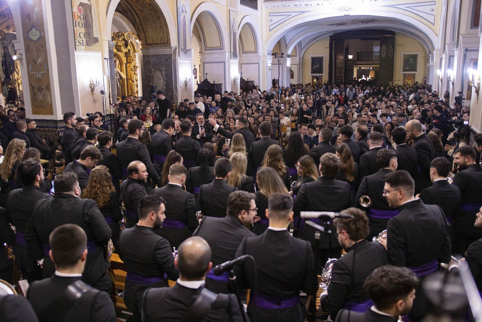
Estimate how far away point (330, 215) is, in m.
2.35
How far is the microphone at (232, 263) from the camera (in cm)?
210.0
